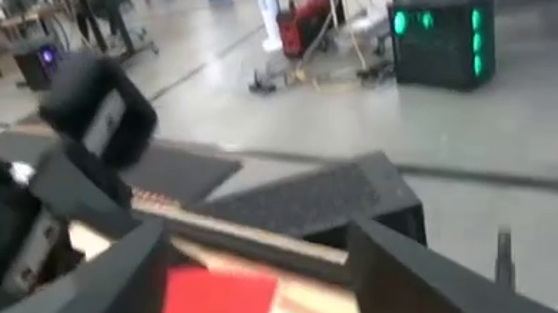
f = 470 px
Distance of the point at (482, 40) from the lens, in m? 2.561 m
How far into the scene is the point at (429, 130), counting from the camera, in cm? 238.6 cm
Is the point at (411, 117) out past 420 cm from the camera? No
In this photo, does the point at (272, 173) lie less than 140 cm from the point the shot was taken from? No
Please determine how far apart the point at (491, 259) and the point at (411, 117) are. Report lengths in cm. 109.2 cm
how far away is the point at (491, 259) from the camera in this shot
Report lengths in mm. 1591 mm
